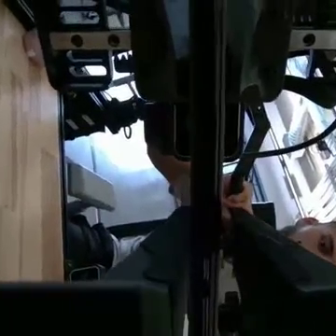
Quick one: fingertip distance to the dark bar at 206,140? 3.8 cm from the fingertips.
